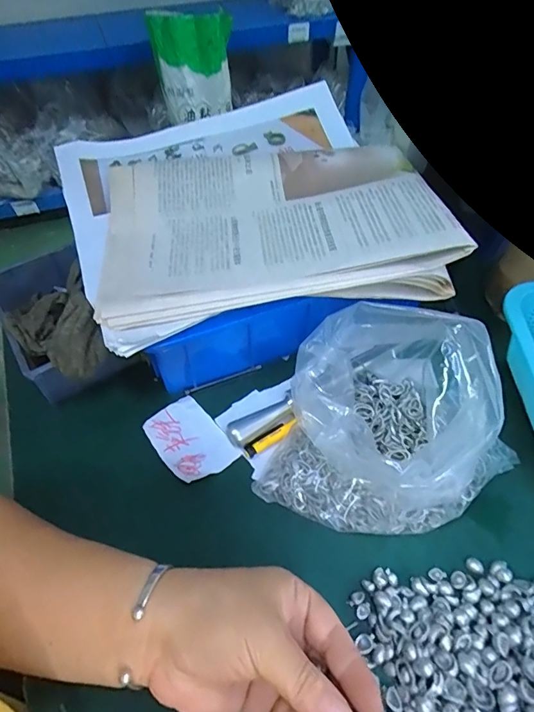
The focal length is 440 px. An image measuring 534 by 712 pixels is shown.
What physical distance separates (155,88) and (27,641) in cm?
158.7

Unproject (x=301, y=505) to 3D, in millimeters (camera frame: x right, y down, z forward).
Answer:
(26, 112, 326)

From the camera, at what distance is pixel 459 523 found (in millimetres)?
323

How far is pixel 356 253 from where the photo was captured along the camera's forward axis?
0.33 meters

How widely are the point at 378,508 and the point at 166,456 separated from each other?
0.556ft

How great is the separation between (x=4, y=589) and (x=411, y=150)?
0.47 m

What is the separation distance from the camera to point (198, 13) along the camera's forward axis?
3.618 ft

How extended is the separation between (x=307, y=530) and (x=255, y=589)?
9.8cm

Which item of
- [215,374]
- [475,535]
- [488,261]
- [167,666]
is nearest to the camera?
[167,666]

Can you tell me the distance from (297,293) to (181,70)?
1.16 metres

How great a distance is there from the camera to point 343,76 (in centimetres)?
172.9

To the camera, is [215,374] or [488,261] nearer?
[215,374]

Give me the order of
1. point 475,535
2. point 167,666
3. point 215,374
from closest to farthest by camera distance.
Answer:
point 167,666
point 475,535
point 215,374

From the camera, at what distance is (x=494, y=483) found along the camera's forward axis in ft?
1.13

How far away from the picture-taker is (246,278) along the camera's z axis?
13.07 inches

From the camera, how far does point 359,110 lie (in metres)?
1.62

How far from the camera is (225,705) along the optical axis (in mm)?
222

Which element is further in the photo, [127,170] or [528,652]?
[127,170]

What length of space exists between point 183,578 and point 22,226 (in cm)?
192.6

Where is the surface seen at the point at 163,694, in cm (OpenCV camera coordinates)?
(-5.1, 16.6, 21.4)

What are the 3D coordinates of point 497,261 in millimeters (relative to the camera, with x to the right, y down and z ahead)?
(248, -102, 471)

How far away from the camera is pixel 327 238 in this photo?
0.35 metres
